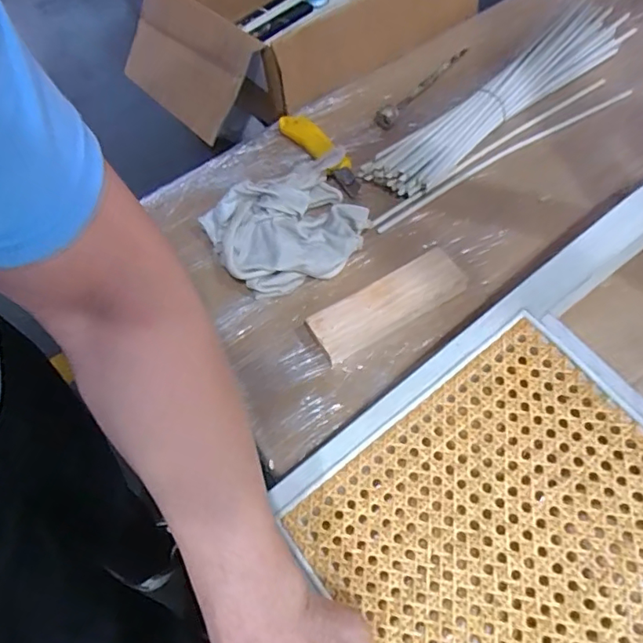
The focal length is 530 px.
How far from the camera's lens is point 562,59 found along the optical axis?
698 mm

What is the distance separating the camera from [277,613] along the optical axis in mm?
316

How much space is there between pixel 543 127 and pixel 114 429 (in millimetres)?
616

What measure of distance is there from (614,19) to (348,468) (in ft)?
2.339

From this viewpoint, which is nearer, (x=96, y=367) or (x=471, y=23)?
(x=96, y=367)

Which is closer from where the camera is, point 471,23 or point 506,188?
point 506,188

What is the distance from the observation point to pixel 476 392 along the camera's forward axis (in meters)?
0.445

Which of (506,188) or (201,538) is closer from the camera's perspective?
(201,538)

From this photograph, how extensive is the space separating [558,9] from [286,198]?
1.739 ft

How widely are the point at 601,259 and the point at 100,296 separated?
412 millimetres

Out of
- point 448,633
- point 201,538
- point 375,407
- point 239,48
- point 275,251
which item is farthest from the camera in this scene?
point 239,48

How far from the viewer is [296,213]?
58.7cm

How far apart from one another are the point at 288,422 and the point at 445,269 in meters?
0.227

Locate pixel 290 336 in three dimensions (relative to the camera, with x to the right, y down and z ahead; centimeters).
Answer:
(-3.3, 1.5, 56.0)

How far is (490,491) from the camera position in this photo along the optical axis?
16.27 inches

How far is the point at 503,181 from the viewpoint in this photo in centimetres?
62.6

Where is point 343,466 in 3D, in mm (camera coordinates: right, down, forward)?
(19, 124, 447)

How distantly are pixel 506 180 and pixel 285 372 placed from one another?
349 millimetres

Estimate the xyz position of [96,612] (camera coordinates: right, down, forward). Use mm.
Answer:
(-277, 358, 648)

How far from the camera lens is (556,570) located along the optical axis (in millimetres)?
382

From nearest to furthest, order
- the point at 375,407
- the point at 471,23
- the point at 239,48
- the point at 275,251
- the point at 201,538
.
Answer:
1. the point at 201,538
2. the point at 375,407
3. the point at 275,251
4. the point at 239,48
5. the point at 471,23

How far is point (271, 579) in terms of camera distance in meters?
0.319

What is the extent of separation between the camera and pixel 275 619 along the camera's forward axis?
12.38 inches
